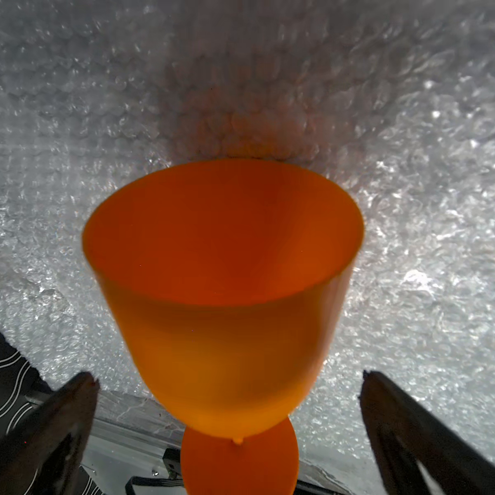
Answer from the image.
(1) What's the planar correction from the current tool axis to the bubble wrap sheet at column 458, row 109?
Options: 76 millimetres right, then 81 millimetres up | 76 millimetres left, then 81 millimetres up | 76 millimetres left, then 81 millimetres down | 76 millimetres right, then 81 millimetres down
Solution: 76 millimetres right, then 81 millimetres up
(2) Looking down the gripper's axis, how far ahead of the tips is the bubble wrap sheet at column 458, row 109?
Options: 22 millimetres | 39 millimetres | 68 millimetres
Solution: 39 millimetres
